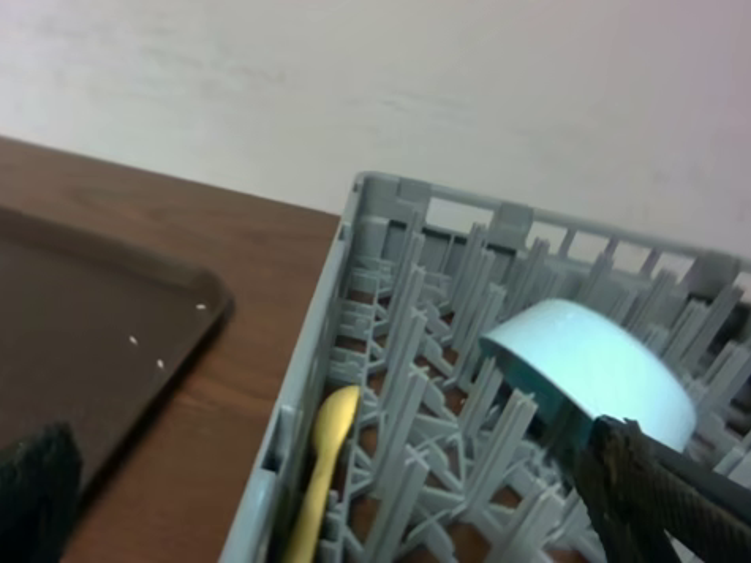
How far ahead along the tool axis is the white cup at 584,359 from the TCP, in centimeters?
around 13.5 cm
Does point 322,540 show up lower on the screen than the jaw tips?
yes
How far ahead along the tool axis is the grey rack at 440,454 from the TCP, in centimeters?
around 15.4 cm
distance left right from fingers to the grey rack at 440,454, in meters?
0.068 m to the right
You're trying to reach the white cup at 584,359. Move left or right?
right
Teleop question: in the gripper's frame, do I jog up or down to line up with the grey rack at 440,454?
down
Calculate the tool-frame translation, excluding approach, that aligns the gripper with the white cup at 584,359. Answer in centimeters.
12.5 cm to the right; 6.6 cm down
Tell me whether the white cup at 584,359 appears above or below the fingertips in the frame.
above
